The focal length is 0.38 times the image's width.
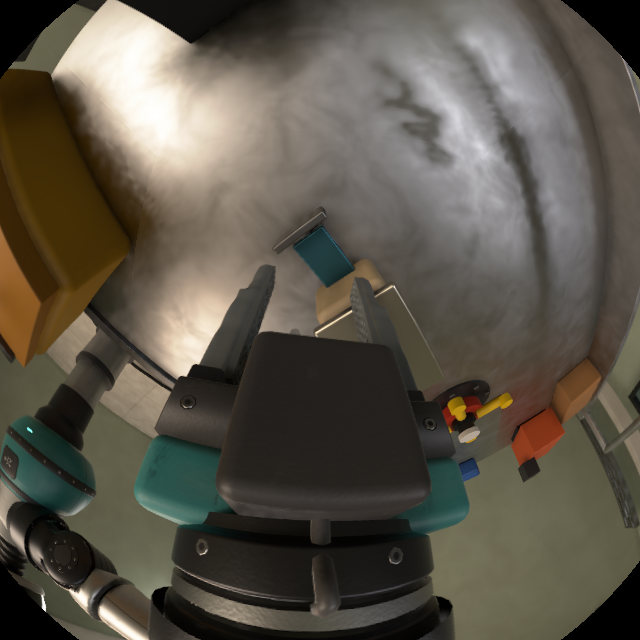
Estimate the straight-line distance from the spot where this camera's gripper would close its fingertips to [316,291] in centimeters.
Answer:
9.0

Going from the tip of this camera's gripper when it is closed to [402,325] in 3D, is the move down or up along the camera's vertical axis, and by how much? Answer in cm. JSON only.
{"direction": "down", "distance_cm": 3.1}

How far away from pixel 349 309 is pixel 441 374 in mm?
132

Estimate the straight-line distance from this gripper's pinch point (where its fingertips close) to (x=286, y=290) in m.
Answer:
0.104

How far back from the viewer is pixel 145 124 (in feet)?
0.464

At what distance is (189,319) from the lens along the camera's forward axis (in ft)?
0.927

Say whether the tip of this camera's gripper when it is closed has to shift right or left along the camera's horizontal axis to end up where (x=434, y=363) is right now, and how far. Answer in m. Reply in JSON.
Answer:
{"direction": "right", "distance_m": 0.117}

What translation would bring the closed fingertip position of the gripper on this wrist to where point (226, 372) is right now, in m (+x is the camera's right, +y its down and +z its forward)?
(-0.028, 0.045, -0.088)

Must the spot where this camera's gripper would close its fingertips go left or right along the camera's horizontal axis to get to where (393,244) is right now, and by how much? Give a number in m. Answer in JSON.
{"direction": "right", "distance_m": 0.081}

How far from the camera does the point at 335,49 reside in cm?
11.7

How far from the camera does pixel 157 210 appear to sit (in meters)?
0.200

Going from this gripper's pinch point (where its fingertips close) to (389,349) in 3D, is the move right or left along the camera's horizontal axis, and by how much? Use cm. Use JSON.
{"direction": "right", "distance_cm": 2.0}

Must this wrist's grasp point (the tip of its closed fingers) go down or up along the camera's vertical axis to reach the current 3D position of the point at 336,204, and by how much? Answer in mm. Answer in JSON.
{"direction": "up", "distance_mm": 83}

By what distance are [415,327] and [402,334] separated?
0.012 metres

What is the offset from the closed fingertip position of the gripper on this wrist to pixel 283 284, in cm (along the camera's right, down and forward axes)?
(-3.6, -1.2, 9.4)

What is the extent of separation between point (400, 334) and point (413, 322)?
0.015 m

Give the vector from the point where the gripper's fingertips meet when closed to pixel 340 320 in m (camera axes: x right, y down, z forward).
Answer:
(0.020, 0.027, 0.017)

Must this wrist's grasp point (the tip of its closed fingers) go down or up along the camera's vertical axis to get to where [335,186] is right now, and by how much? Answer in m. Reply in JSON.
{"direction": "up", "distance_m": 0.098}

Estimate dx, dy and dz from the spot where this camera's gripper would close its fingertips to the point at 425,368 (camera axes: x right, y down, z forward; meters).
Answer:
(0.109, 0.075, 0.054)

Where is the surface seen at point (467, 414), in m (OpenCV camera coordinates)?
(0.280, 0.179, 0.375)
